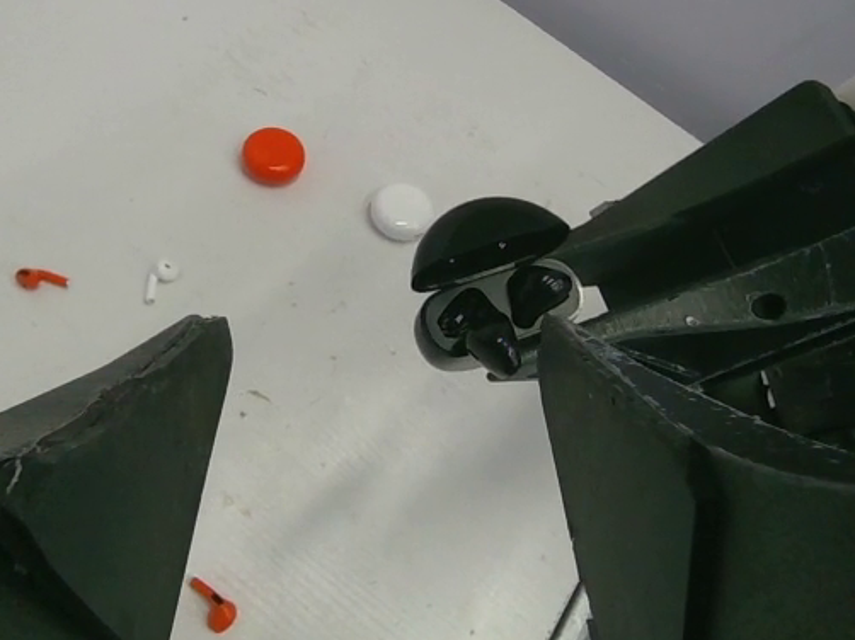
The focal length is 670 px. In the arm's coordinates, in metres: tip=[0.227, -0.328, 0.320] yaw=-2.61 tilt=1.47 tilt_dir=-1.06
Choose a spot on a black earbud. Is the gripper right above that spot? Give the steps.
Black earbud: at (539, 288)
Spot straight below the gripper: (259, 550)
Gap right in the image ≈ 0.047 m
Gap up in the image ≈ 0.025 m
Image right, in the arm's axes = (cos(yaw), sin(yaw)) = (cos(-2.61), sin(-2.61)) = (-0.862, -0.507)
Image up, in the arm's axes = (-sin(yaw), cos(yaw)) = (0.507, -0.862)
Move = gap right × image right + gap up × image up = 0.047 × (-0.862, -0.507) + 0.025 × (0.507, -0.862) = (-0.028, -0.045) m
New position = tip + move = (0.227, -0.328) + (-0.028, -0.045) = (0.199, -0.373) m
Length of the move = √((-0.028)² + (-0.045)²) = 0.053 m
Lined up (within 0.02 m)? 0.053 ≥ 0.02, so no
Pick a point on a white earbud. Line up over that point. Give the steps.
White earbud: at (164, 271)
Spot straight below the gripper: (259, 550)
Gap right in the image ≈ -0.085 m
Gap up in the image ≈ 0.171 m
Image right, in the arm's axes = (cos(yaw), sin(yaw)) = (cos(-2.61), sin(-2.61)) = (-0.862, -0.507)
Image up, in the arm's axes = (-sin(yaw), cos(yaw)) = (0.507, -0.862)
Move = gap right × image right + gap up × image up = -0.085 × (-0.862, -0.507) + 0.171 × (0.507, -0.862) = (0.160, -0.104) m
New position = tip + move = (0.227, -0.328) + (0.160, -0.104) = (0.387, -0.432) m
Length of the move = √(0.160² + (-0.104)²) = 0.191 m
Lined up to begin with (within 0.02 m)? 0.191 ≥ 0.02, so no
